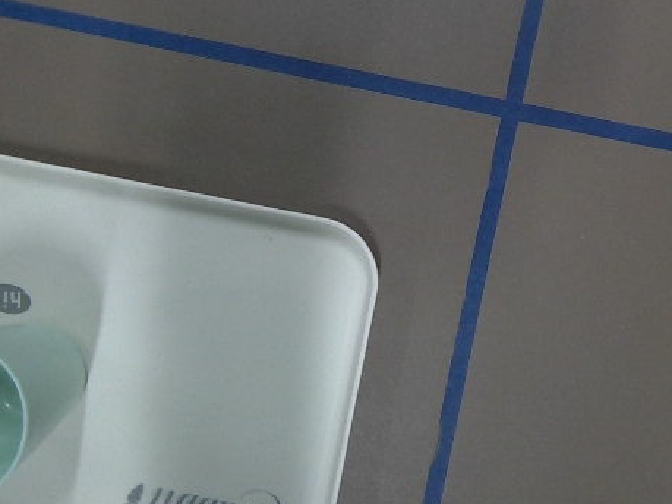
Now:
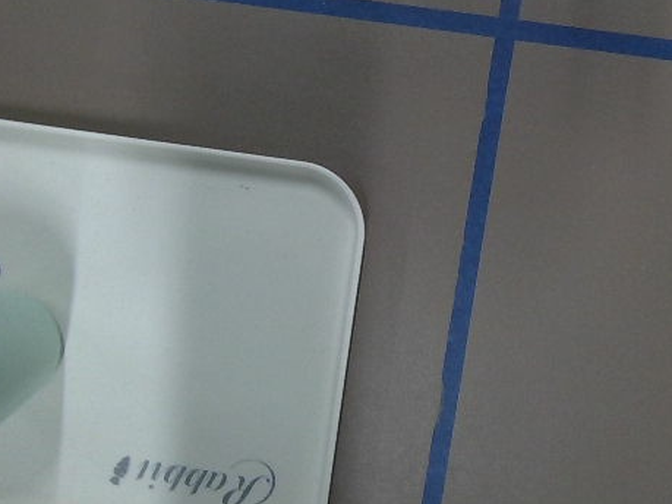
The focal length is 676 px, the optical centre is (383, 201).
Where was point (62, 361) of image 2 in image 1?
[84, 391]
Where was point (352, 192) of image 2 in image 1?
[368, 248]
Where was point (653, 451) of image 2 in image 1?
[624, 493]
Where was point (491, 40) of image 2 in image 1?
[496, 119]
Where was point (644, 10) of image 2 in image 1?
[633, 102]
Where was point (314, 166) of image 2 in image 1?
[335, 223]
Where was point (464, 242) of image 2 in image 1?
[466, 297]
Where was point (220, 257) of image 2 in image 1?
[242, 300]
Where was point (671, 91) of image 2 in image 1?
[652, 173]
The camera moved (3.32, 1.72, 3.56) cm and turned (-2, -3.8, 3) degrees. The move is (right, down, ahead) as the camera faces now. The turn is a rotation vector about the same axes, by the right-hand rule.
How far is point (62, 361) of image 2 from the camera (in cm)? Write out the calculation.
Same point in image 1: (84, 391)
Lens distortion: small
Without the rotation = (84, 391) rotated by (2, 3.8, -3) degrees = (148, 375)
Parallax in x = 148 - 62 = 86 px
Pixels from centre = 148 - 383 = -235 px
Depth = (focal length * move right - pixels from centre * move ahead) / parallax = (676 * 3.32 - (-235) * 3.56) / 86 = (2244.32 - (-836.6)) / 86 = 3080.92 / 86 = 35.8 cm
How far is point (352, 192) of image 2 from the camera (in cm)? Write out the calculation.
Same point in image 1: (368, 248)
Lens distortion: small
Without the rotation = (368, 248) rotated by (2, 3.8, -3) degrees = (415, 224)
Parallax in x = 415 - 352 = 63 px
Pixels from centre = 415 - 383 = 32 px
Depth = (focal length * move right - pixels from centre * move ahead) / parallax = (676 * 3.32 - 32 * 3.56) / 63 = (2244.32 - 113.92) / 63 = 2130.4 / 63 = 33.8 cm
